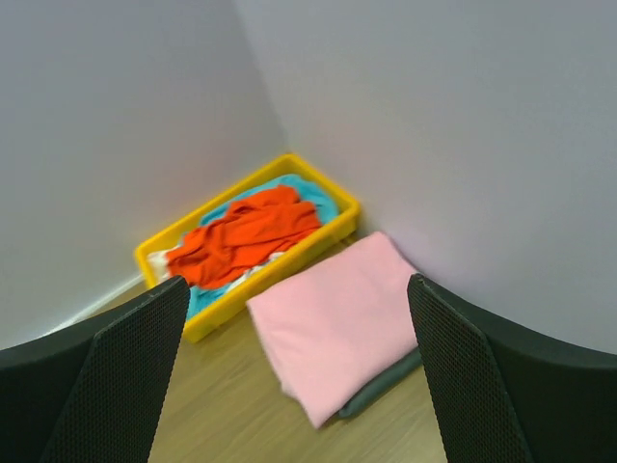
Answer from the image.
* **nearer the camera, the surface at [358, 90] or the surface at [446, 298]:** the surface at [446, 298]
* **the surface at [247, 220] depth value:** 678 mm
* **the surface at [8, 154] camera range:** 541 mm
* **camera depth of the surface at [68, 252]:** 671 mm
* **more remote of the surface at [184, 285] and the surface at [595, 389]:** the surface at [184, 285]
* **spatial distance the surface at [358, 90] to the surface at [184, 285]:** 377 mm
